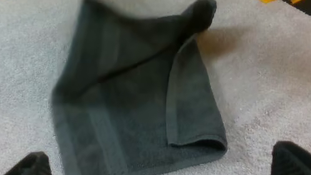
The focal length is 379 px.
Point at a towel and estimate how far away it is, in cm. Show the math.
Pixel: (125, 105)
Endpoints: (52, 97), (210, 85)
Apparent span = sqrt((210 - 52)**2 + (97 - 85)**2) = 158 px
True span ~ 21.5 cm
Depth = focal length * true span / apparent span = 379 * 21.5 / 158 = 51.6 cm
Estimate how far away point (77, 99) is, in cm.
49.8
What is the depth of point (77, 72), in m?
0.529
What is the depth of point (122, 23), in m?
0.606
